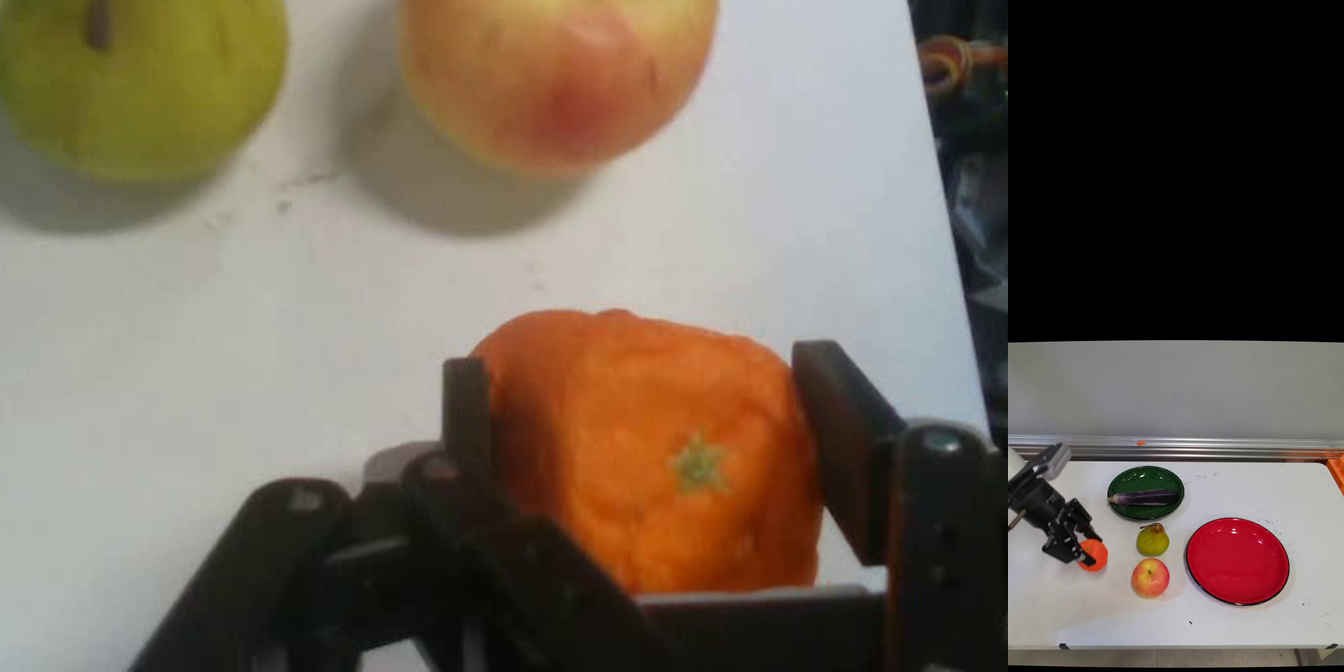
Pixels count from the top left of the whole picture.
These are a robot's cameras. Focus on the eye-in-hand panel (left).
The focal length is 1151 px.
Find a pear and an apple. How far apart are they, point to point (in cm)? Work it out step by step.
Pear: at (133, 6), depth: about 24.9 cm
Apple: at (556, 9), depth: about 26.3 cm
Offset in the image plane: about 9.3 cm
Depth offset = 26.3 - 24.9 = 1.4 cm
Total distance = sqrt(offset in the image plane^2 + depth offset^2) = sqrt(9.3^2 + 1.4^2) = 9.4 cm
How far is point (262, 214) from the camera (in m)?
0.313
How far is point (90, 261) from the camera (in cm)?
30.2
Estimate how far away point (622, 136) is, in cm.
27.9
